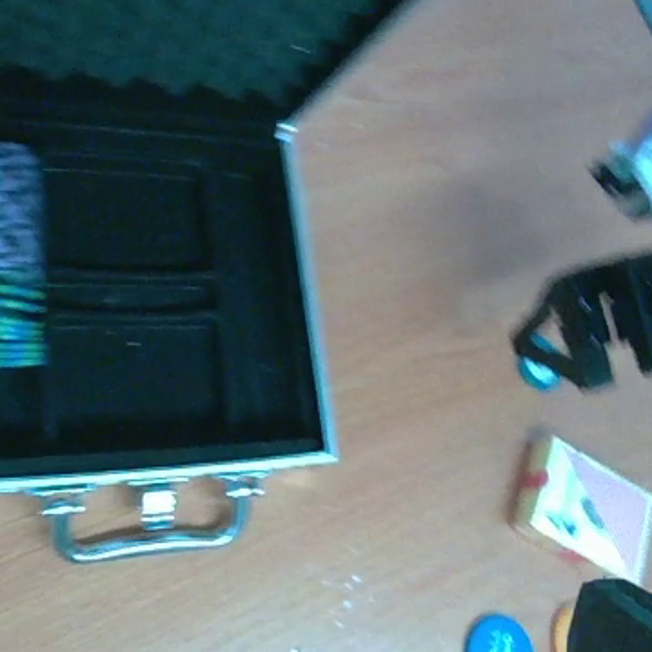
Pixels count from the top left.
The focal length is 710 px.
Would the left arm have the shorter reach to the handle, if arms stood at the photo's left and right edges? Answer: yes
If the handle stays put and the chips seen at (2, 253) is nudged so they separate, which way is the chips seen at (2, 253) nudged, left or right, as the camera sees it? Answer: left
